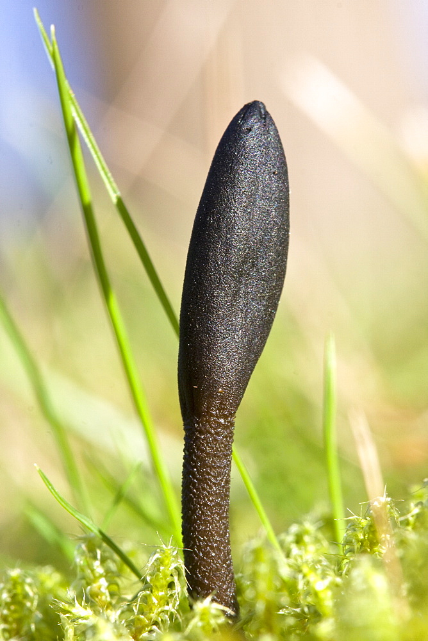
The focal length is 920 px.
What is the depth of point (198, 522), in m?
0.09
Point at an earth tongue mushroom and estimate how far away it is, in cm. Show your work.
Position in the image: (228, 331)
Edge pixels: (197, 597), (255, 100)
Apparent size = √((255 − 197)² + (597 − 100)²) = 500 px
Actual size ≈ 4.4 cm
Depth = focal length × actual size ÷ apparent size = 920 × 4.4 ÷ 500 = 8.1 cm
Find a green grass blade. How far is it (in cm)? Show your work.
Position in the image: (131, 224)
Edge pixels: (34, 9), (277, 543)
Apparent size = √((277 − 34)² + (543 − 9)²) = 587 px
Actual size ≈ 6.0 cm
Depth = focal length × actual size ÷ apparent size = 920 × 6.0 ÷ 587 = 9.4 cm
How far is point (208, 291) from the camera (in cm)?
8.0
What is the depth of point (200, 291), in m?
0.08
